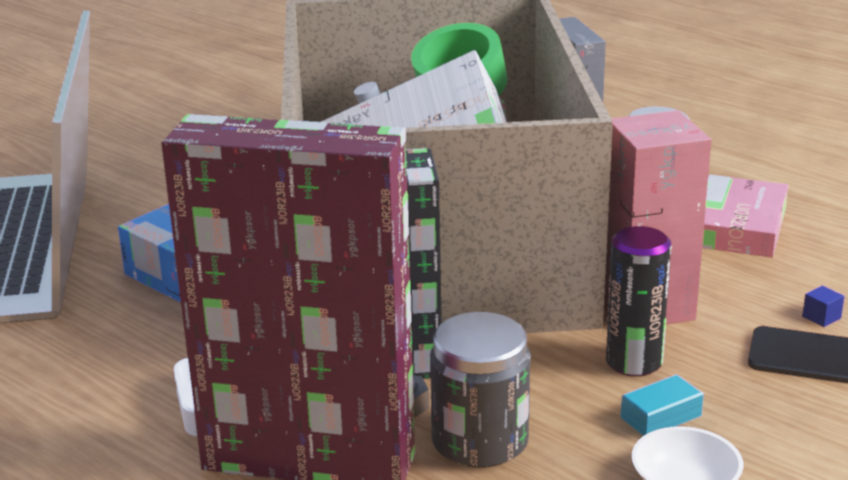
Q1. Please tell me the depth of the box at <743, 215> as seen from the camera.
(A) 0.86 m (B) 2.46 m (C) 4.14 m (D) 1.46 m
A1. (D)

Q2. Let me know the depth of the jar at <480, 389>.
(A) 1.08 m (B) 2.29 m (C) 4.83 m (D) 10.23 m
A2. (A)

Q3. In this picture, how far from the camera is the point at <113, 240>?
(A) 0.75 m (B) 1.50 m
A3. (B)

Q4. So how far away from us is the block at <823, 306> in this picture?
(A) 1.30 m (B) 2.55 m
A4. (A)

